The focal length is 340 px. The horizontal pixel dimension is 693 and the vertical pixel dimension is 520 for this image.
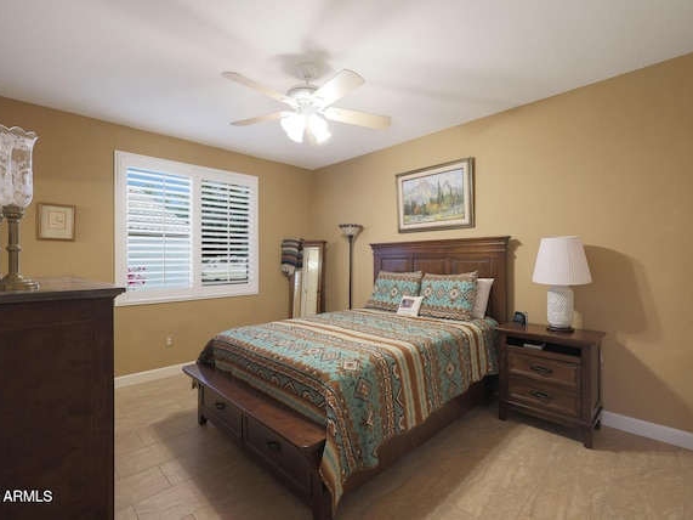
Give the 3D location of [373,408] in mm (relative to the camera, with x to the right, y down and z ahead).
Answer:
(144, 797, 1805)

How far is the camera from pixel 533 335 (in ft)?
8.24

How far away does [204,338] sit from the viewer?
4110 mm

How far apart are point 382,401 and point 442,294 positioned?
153 cm

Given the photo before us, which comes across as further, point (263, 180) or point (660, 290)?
point (263, 180)

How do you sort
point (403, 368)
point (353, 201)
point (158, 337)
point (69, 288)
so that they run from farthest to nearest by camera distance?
1. point (353, 201)
2. point (158, 337)
3. point (403, 368)
4. point (69, 288)

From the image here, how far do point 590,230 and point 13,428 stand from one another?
3479 millimetres

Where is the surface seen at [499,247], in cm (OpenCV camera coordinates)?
(144, -12, 315)

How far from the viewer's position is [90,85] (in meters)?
2.73

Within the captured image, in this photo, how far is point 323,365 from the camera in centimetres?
187

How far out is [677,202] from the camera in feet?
7.62

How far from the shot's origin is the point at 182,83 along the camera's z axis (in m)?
2.69

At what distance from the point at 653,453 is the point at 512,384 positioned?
0.90 m

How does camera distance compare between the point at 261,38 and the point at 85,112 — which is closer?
the point at 261,38

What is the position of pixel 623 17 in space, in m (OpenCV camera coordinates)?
(1.62, -1.42, 1.94)

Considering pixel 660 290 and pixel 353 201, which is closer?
pixel 660 290

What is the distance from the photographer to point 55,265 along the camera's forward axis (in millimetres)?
3177

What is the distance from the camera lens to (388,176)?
420cm

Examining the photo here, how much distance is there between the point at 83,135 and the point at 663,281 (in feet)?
16.6

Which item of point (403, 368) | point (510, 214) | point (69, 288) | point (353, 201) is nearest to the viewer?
point (69, 288)

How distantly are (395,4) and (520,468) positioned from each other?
2.82 meters

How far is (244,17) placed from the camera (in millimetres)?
1976

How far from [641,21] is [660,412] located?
2.60 m
